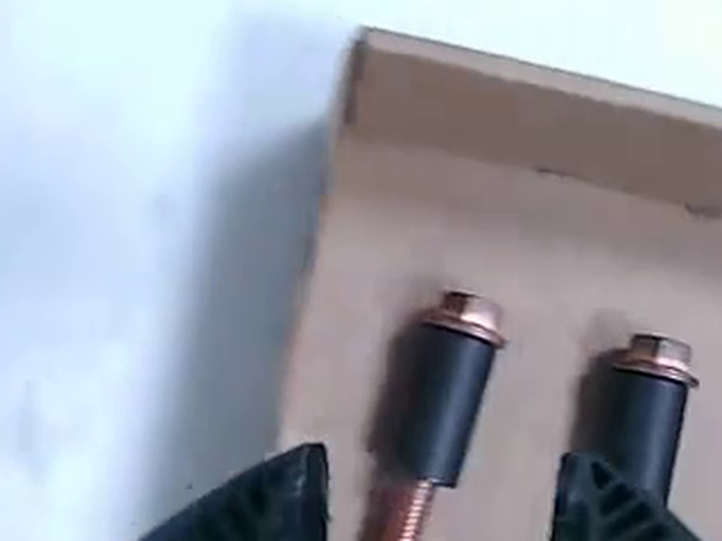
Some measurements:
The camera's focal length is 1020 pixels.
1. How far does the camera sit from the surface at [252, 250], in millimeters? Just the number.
235
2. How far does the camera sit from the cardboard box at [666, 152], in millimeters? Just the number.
215
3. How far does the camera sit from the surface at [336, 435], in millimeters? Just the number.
230
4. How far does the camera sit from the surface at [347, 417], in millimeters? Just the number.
231
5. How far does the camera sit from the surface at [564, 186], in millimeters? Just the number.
242
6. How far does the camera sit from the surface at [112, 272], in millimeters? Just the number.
232
